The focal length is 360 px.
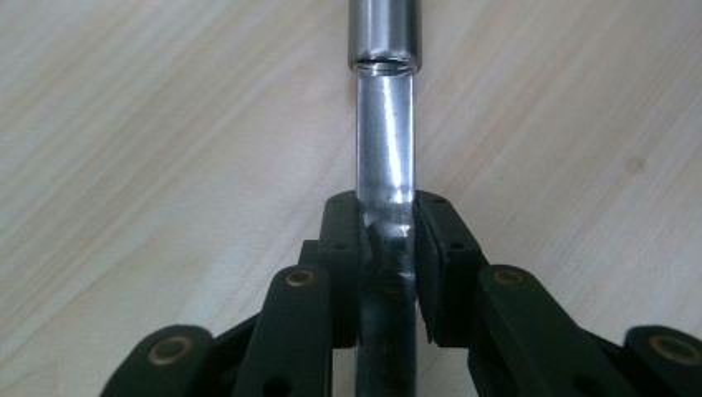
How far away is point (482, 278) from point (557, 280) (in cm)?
6.3

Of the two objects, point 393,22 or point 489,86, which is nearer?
point 393,22

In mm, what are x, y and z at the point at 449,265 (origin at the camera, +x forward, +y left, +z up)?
(72, -20, -13)

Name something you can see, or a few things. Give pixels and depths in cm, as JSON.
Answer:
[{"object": "thicker tubular handle", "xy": [384, 30], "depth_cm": 8.8}, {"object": "pale wood-grain table", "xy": [149, 124], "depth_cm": 12.3}]

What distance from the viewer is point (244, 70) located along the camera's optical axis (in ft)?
0.411

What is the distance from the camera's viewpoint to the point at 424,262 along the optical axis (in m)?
0.081

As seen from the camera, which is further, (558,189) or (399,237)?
(558,189)

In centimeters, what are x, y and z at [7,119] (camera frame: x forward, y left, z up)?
(12.3, 11.8, 2.7)

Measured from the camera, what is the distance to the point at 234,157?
121 millimetres

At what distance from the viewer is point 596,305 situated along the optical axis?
114 mm

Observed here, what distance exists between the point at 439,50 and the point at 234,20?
2.91 inches

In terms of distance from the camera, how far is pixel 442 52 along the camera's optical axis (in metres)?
0.126

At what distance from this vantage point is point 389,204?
0.291 feet

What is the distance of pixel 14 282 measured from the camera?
0.380ft

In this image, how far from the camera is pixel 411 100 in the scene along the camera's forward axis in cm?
9.1

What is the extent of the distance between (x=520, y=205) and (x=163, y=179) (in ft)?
0.393

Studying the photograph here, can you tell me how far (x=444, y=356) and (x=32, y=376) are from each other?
0.424ft
